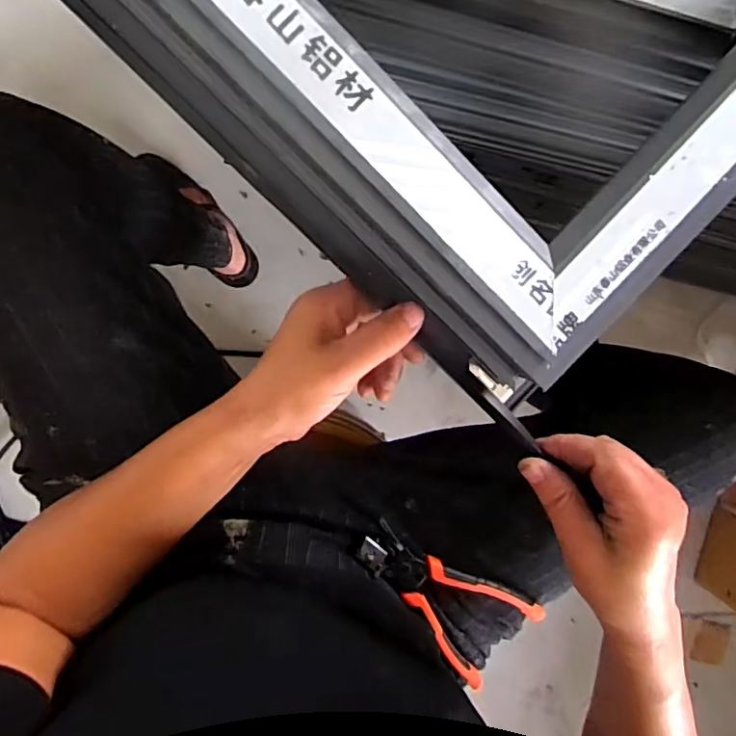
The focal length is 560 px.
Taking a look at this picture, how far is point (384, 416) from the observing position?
0.97 m

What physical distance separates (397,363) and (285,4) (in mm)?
184

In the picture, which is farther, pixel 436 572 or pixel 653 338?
pixel 653 338

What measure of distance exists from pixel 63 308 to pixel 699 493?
546 millimetres

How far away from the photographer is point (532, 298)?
0.25 meters

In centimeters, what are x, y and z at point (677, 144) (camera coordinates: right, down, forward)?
(13.9, -10.1, 25.2)

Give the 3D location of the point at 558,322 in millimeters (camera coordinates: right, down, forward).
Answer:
(87, -21, 256)

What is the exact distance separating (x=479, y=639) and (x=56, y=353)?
0.43m

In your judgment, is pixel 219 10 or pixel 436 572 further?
pixel 436 572

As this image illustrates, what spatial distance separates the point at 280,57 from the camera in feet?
0.77

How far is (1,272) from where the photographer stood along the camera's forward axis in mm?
427

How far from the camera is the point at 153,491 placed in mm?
331

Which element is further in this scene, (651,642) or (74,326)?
(74,326)

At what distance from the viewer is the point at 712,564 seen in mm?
1007

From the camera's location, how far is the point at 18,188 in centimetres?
42.3

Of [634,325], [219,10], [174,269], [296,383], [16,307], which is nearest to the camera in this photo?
[219,10]

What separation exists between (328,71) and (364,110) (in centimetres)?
2.2

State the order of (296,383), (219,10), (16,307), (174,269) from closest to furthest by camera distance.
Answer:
(219,10) < (296,383) < (16,307) < (174,269)

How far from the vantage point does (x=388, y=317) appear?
1.011ft

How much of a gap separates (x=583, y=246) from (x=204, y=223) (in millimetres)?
596

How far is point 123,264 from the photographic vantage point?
0.46 metres

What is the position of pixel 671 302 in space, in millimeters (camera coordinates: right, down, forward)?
(536, -116, 988)

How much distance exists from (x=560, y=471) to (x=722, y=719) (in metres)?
1.09
